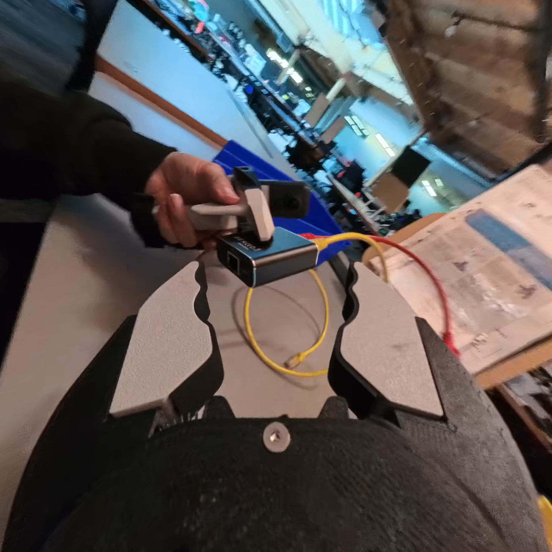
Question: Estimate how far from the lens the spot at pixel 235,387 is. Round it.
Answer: In camera coordinates, the spot at pixel 235,387 has a depth of 25 centimeters.

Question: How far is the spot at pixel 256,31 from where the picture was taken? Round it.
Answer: Measured from the camera, the spot at pixel 256,31 is 462 centimeters away.

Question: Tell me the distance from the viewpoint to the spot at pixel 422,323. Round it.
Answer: Seen from the camera, the spot at pixel 422,323 lies at a depth of 8 centimeters.

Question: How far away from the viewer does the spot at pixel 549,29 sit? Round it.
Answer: By my estimate, the spot at pixel 549,29 is 236 centimeters from the camera.

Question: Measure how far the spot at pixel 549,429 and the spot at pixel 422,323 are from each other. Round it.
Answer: distance from the spot at pixel 549,429 to the spot at pixel 422,323 is roughly 184 centimeters

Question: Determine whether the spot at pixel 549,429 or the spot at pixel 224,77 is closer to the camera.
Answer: Of the spot at pixel 549,429 and the spot at pixel 224,77, the one in front from the camera's view is the spot at pixel 549,429.

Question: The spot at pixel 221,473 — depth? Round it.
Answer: The spot at pixel 221,473 sits 4 centimeters from the camera.

